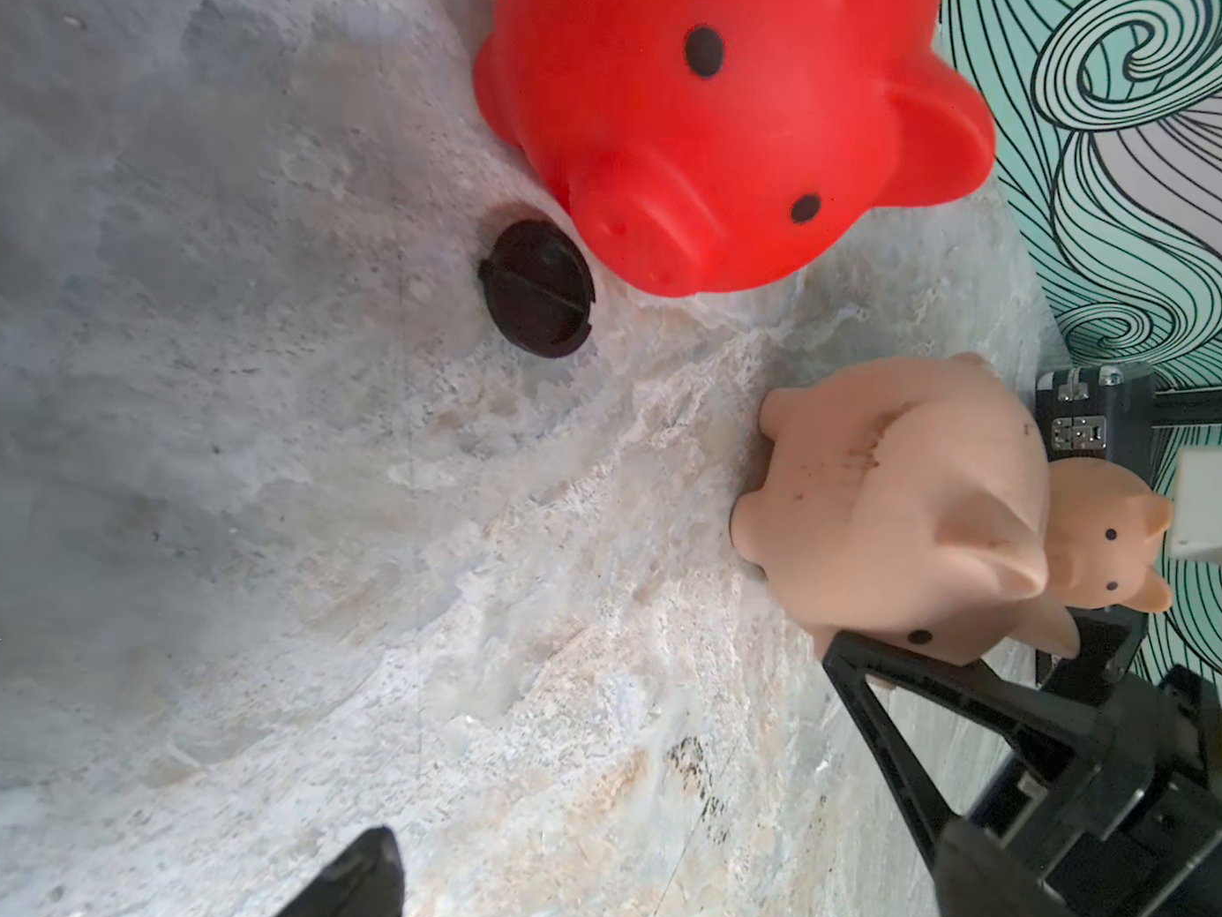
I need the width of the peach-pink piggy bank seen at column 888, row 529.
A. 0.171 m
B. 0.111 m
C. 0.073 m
B. 0.111 m
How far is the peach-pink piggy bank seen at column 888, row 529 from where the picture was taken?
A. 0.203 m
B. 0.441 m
A. 0.203 m
